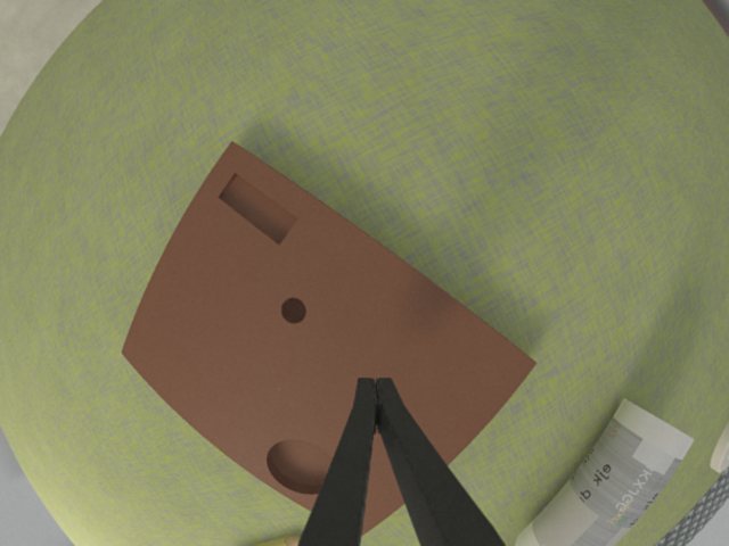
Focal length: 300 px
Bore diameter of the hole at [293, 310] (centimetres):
1.4
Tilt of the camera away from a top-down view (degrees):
4
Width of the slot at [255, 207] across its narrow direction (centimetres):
1.7
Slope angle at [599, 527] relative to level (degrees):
40
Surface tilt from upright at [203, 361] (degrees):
90
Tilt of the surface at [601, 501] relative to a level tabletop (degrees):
61
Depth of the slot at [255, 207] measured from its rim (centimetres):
0.4
